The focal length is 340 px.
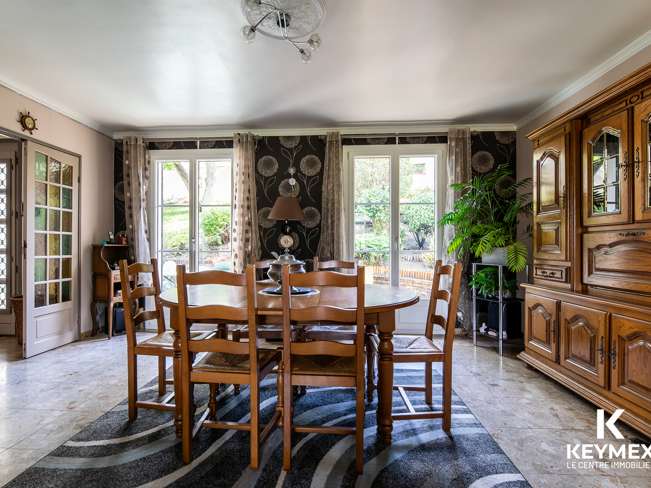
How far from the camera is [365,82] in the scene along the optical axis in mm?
3234

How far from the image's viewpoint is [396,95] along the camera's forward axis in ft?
11.7

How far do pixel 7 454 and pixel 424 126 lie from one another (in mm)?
4772

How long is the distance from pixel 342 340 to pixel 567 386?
170cm

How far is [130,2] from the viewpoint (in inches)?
83.2

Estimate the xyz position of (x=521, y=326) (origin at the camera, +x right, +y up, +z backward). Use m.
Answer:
(2.25, -0.95, -4.07)

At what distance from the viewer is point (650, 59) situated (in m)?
2.59

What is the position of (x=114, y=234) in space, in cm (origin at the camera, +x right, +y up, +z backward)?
(-290, 13, -461)

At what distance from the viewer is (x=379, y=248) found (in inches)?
177

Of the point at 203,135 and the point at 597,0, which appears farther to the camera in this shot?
the point at 203,135

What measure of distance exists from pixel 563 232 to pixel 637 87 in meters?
1.08

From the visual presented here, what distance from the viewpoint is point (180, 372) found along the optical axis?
207 cm

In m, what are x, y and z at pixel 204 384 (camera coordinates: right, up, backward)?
(-1.04, -1.21, -2.91)

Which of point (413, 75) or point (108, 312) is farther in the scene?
point (108, 312)

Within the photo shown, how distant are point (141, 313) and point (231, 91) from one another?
2293 mm

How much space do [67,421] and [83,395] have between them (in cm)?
42

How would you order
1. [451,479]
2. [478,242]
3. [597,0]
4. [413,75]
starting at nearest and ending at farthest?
[451,479] < [597,0] < [413,75] < [478,242]

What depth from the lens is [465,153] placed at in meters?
4.34

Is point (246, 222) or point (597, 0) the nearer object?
point (597, 0)

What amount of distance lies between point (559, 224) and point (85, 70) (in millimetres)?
4238

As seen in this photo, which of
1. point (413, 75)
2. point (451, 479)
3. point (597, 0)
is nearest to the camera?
point (451, 479)

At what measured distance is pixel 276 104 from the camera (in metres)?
3.72

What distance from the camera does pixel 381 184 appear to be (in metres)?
4.52
